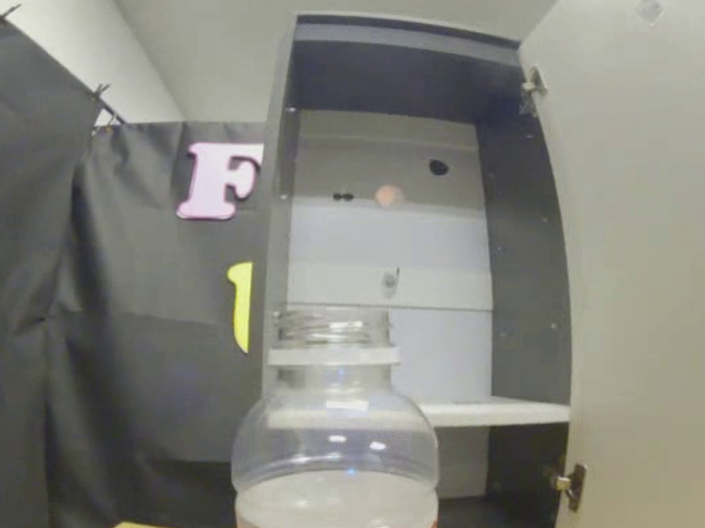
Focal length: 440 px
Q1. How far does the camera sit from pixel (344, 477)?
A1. about 98 mm

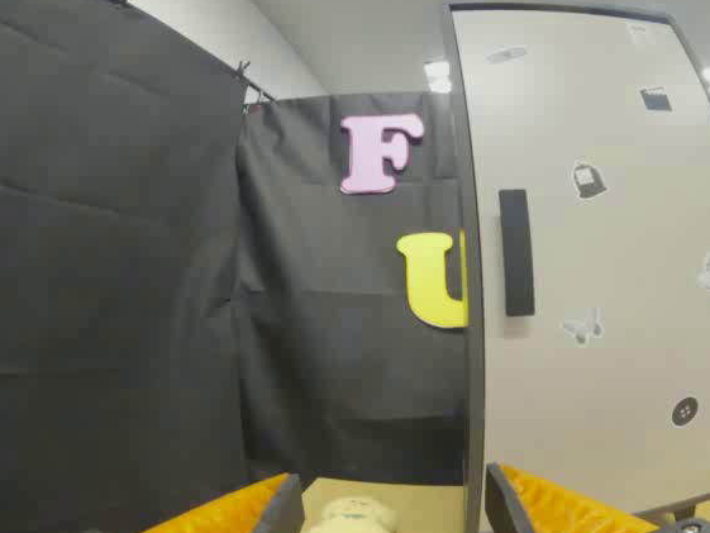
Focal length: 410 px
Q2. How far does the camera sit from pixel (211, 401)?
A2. about 1063 mm

